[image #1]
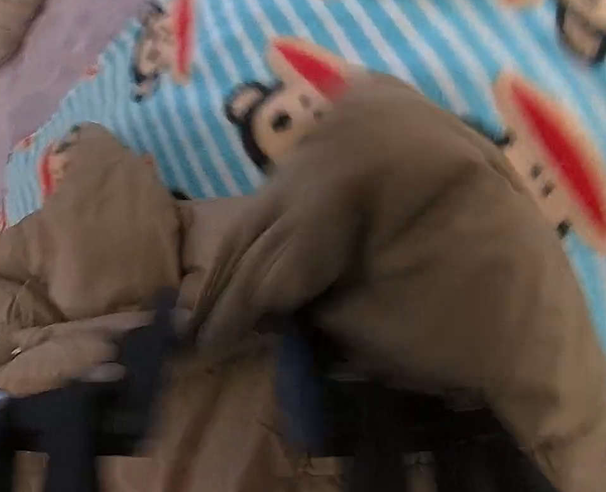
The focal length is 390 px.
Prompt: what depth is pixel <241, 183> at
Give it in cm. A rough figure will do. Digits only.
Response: 20

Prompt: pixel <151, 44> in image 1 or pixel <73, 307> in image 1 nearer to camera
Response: pixel <73, 307> in image 1

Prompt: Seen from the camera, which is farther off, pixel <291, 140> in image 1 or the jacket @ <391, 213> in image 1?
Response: pixel <291, 140> in image 1

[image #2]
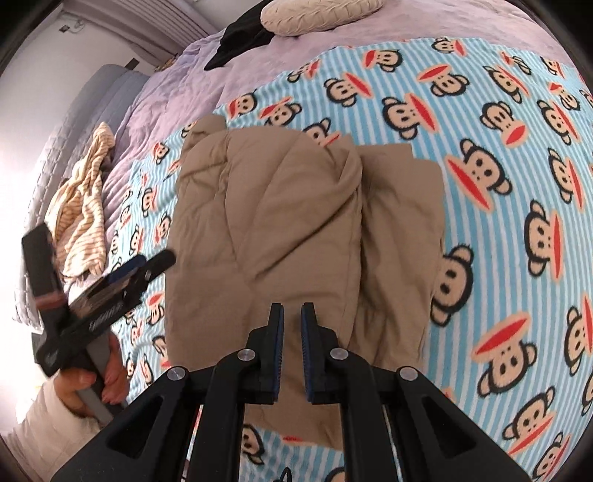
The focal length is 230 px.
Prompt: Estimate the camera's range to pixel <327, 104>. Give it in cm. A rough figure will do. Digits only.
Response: 29

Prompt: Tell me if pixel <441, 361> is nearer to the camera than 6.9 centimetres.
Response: No.

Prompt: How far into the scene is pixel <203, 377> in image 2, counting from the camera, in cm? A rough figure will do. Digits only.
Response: 7

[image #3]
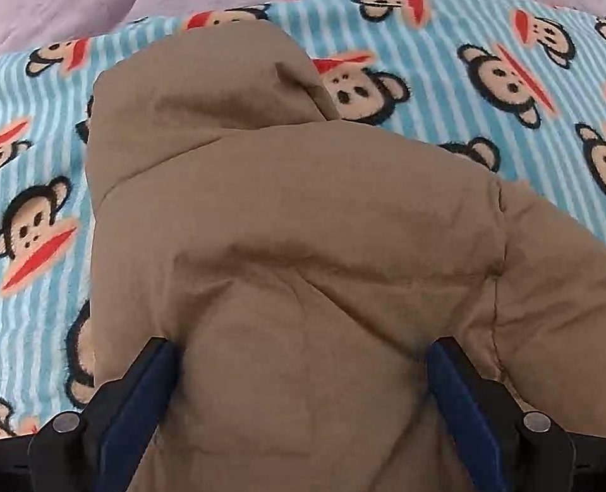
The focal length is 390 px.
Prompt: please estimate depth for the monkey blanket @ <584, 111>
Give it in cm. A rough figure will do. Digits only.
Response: 24

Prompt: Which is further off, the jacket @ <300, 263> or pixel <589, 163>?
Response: pixel <589, 163>

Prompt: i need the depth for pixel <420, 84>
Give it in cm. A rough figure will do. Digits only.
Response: 25

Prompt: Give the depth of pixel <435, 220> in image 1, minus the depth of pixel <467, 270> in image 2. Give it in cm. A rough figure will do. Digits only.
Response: -7

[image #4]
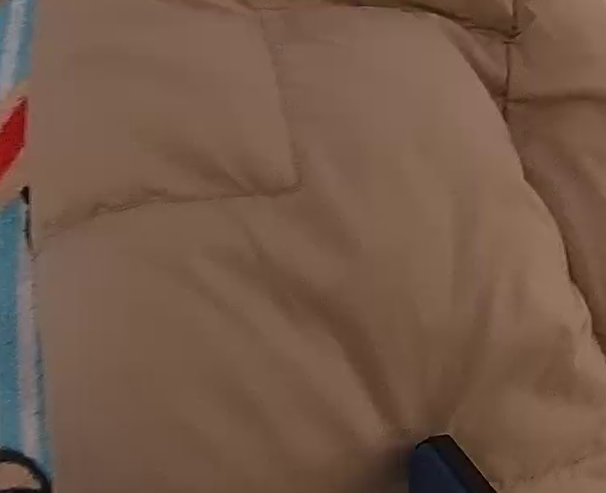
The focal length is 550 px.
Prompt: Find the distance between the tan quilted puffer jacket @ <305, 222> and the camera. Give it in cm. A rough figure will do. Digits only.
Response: 11

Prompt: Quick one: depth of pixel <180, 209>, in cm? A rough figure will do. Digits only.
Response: 11

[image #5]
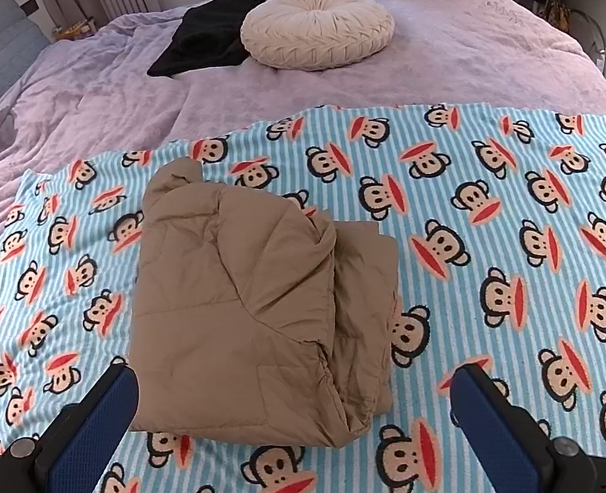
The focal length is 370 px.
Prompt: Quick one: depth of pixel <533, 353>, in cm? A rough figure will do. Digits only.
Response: 27

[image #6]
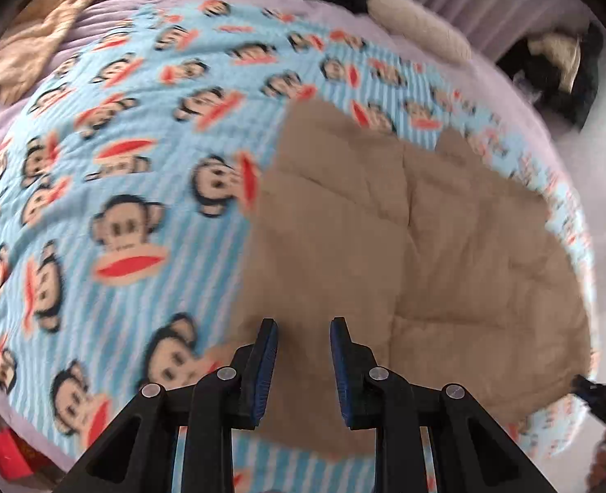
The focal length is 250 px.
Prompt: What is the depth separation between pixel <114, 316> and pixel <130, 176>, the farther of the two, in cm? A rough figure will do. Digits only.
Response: 5

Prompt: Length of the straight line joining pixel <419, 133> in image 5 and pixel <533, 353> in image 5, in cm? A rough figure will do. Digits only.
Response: 30

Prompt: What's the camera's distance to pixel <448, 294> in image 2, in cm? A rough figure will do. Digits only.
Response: 17

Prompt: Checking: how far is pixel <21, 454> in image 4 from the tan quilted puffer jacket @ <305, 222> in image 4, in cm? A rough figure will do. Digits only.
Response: 13

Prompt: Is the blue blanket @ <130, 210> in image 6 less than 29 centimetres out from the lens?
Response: Yes.

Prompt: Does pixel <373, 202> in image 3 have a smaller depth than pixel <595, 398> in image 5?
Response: Yes.

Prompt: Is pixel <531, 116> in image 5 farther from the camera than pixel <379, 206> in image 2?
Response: Yes.

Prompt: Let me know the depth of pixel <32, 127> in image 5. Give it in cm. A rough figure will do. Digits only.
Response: 79

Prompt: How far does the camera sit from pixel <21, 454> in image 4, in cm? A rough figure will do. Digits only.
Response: 16

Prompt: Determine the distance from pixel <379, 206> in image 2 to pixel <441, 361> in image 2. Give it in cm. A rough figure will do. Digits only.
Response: 15

